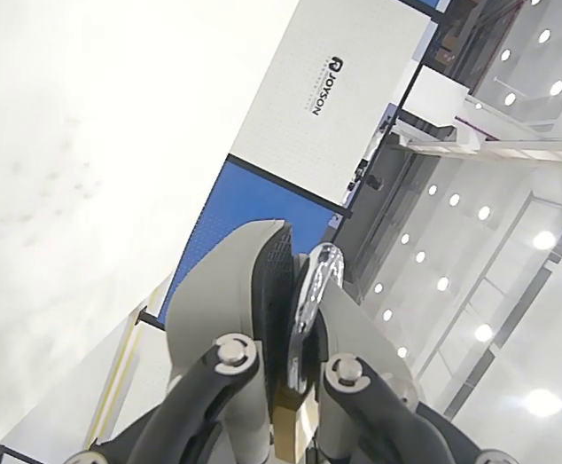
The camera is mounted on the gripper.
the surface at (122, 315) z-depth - 533 mm
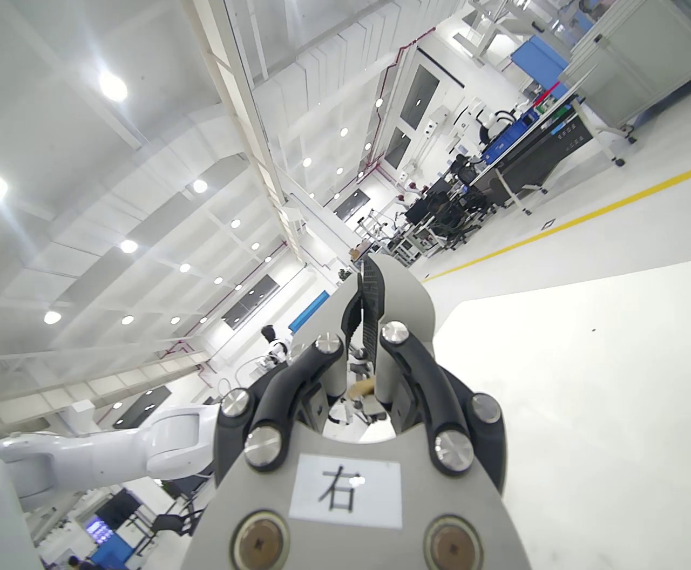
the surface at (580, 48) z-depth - 1964 mm
